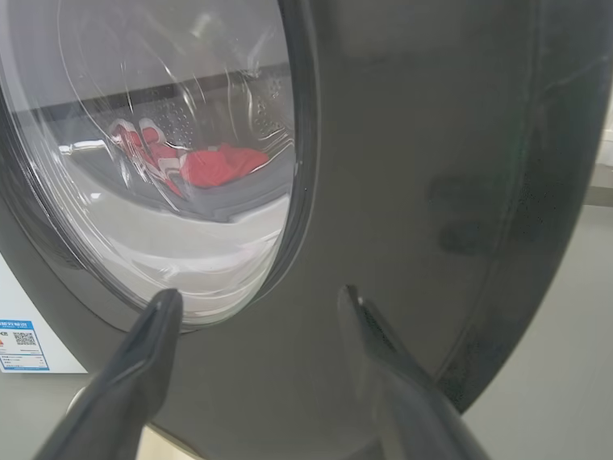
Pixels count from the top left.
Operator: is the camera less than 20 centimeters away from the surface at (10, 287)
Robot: no
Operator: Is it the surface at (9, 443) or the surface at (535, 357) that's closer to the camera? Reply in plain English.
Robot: The nearer one is the surface at (9, 443).
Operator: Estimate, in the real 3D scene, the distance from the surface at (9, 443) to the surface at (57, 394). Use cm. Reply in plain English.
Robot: I'd say 9 centimeters.
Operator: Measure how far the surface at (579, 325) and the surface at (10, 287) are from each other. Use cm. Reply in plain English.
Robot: approx 101 centimeters
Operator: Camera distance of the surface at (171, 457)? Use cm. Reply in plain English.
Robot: It's about 51 centimeters away.
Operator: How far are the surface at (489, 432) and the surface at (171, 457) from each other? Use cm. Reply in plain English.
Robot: It comes to 46 centimeters.
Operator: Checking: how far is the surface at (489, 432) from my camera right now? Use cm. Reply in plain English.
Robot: I'd say 61 centimeters.
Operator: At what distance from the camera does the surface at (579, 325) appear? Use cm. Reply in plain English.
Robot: The depth is 85 centimeters.
